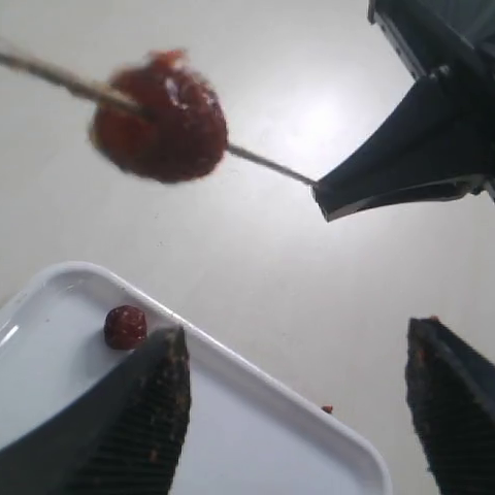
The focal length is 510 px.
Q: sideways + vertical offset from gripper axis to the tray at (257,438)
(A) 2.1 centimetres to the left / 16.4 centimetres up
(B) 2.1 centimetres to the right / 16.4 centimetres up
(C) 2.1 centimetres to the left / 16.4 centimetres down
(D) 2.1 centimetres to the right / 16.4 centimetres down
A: C
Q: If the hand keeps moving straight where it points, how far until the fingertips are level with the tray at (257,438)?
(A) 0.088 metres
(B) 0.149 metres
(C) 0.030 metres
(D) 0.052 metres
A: B
